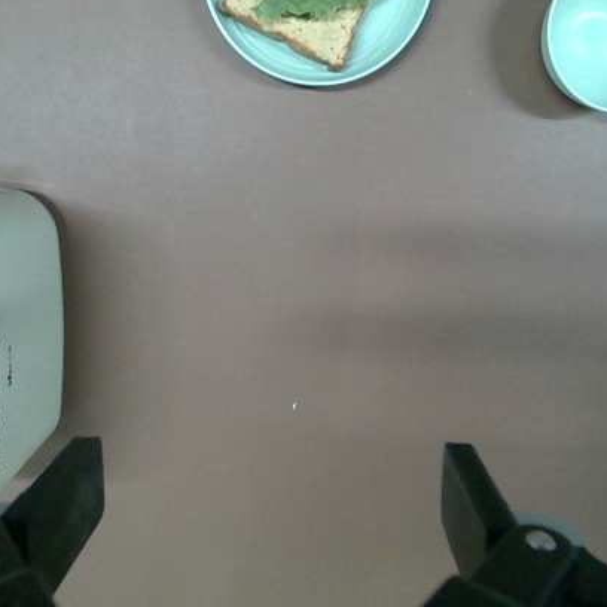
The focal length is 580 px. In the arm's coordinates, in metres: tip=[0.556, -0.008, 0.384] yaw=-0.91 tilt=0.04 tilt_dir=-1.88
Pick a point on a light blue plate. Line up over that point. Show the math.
Light blue plate: at (396, 12)
Spot straight below the gripper: (290, 274)
Offset right in the picture ≈ 0.098 m
Offset up in the picture ≈ 0.230 m
Picture right, in the arm's axes = (cos(yaw), sin(yaw)) = (cos(-0.91), sin(-0.91)) = (0.614, -0.790)
Picture up, in the arm's axes = (-sin(yaw), cos(yaw)) = (0.790, 0.614)
Move = offset right × picture right + offset up × picture up = 0.098 × (0.614, -0.790) + 0.230 × (0.790, 0.614) = (0.242, 0.064) m
Goal = tip + move = (0.556, -0.008) + (0.242, 0.064) = (0.798, 0.056) m
Distance to move = √(0.242² + 0.064²) = 0.250 m
Lined up to begin with (within 0.02 m)? 0.250 ≥ 0.02, so no
